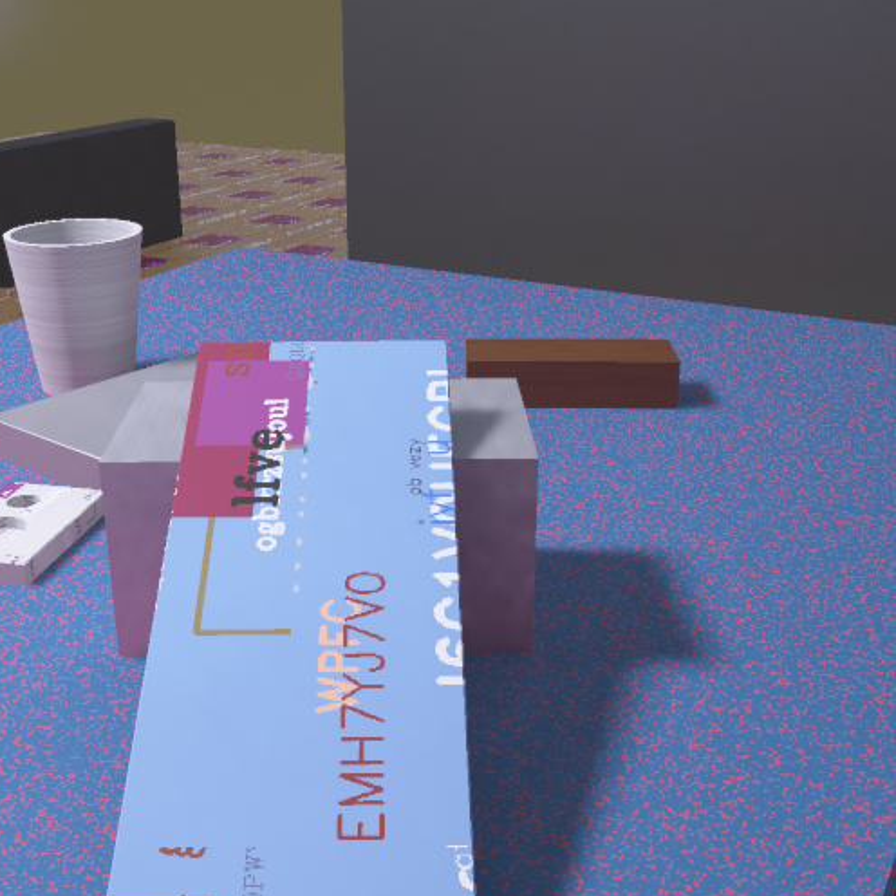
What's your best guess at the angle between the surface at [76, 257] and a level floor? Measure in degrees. 83 deg.
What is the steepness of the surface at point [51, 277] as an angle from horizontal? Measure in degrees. 83 deg.
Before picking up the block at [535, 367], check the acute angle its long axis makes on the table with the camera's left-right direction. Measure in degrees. 0 deg.
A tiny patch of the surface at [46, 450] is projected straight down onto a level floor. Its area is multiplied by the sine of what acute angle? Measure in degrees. 1 deg.
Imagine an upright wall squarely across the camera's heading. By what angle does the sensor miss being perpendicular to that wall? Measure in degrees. 69 deg.
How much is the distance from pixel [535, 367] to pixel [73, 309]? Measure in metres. 0.220 meters.
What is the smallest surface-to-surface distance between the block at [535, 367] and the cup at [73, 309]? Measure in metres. 0.164 meters.
